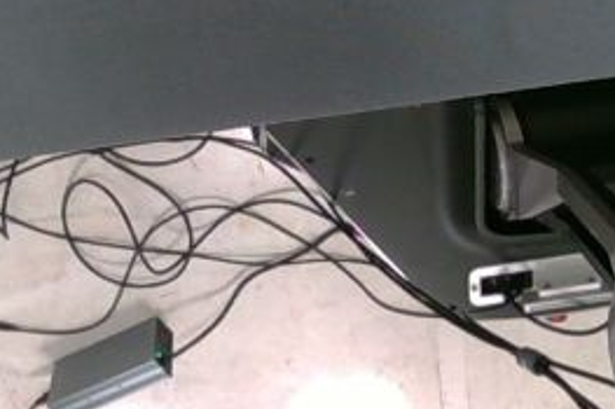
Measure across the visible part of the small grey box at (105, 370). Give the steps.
Real size ≈ 21.9 cm
Endpoints: (46, 397), (172, 341)
Size in the image = sqrt((172 - 46)^2 + (397 - 341)^2) = 138 px
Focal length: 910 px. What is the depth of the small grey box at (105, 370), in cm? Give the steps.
Depth = focal length * real size / size in the image = 910 * 21.9 / 138 = 144.4 cm
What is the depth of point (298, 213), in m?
1.32
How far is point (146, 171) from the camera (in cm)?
126.8
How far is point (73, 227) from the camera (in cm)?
132.0
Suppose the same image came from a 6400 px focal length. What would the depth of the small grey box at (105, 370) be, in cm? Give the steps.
Depth = focal length * real size / size in the image = 6400 * 21.9 / 138 = 1015.7 cm
